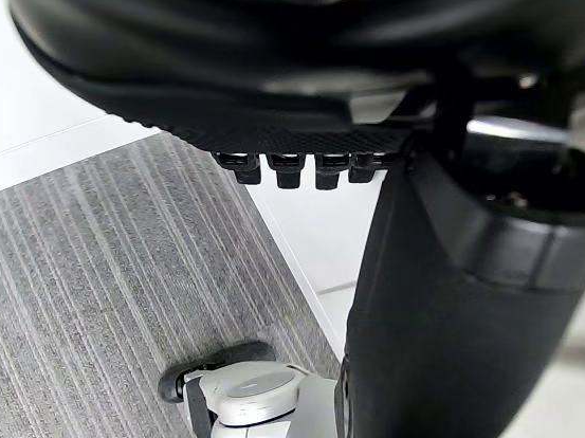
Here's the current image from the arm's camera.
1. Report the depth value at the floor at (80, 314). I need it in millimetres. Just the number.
548
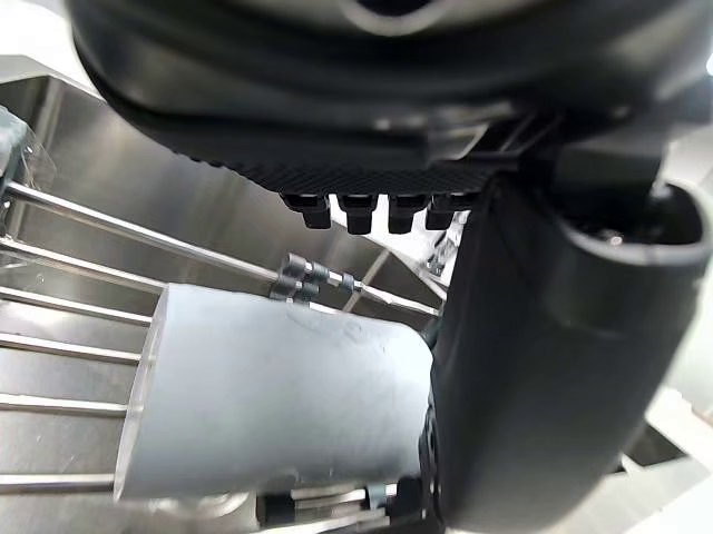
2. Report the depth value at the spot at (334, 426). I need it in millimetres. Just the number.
124
